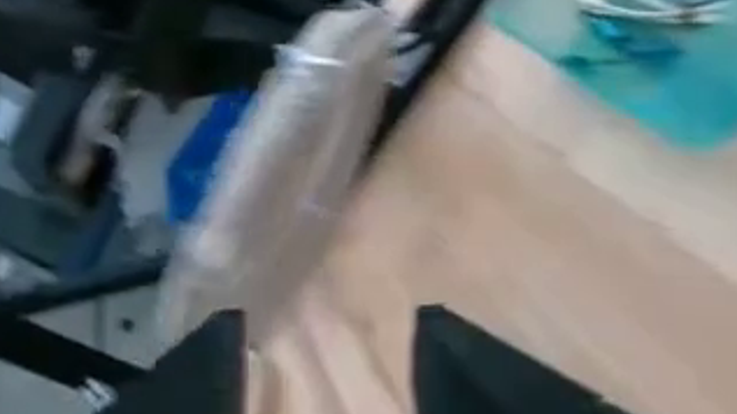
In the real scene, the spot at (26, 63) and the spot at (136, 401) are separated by 26cm, point to point.
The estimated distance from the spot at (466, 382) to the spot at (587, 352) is 37cm.
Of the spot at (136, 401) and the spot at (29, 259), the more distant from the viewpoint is the spot at (29, 259).
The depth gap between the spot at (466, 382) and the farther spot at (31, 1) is 18cm.
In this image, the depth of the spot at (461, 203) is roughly 58cm.
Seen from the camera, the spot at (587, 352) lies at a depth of 43cm.
